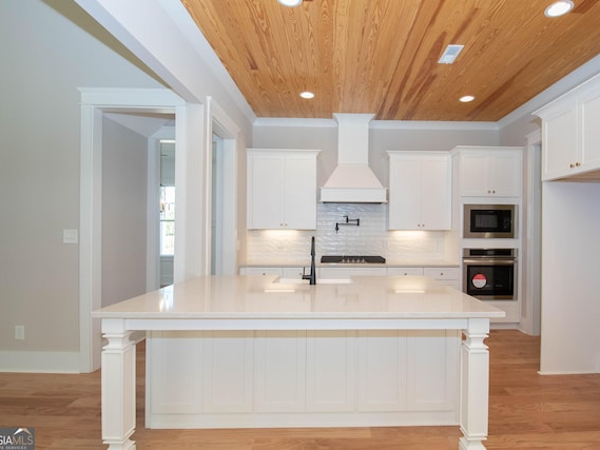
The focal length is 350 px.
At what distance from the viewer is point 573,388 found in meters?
2.77

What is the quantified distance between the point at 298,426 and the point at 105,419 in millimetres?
1092

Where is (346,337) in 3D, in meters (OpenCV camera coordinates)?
(0.29, 0.70, 2.20)

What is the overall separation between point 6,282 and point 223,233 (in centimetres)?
192

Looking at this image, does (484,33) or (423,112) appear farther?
(423,112)

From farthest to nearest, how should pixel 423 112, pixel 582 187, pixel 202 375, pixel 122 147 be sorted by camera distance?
1. pixel 423 112
2. pixel 122 147
3. pixel 582 187
4. pixel 202 375

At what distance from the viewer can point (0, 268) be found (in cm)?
312

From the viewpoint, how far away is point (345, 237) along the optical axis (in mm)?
4804

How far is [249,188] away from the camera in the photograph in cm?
449

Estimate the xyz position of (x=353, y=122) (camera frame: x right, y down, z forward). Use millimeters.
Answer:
(698, -1321, 4553)

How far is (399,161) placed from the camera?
451 cm

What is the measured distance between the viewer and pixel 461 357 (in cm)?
189

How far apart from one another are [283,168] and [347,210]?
1.05m

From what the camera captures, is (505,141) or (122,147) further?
(505,141)

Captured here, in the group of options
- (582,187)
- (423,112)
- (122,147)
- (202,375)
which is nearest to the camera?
(202,375)

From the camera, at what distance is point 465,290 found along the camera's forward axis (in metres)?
4.21

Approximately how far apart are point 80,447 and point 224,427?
0.80m

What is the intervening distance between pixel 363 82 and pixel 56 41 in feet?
8.95

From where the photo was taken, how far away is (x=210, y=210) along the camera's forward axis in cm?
298

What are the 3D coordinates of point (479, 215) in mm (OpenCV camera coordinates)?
(2177, -115, 4255)

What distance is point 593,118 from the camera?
2473 mm

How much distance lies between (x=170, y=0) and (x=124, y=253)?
2.46 metres

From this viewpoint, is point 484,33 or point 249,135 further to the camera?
point 249,135
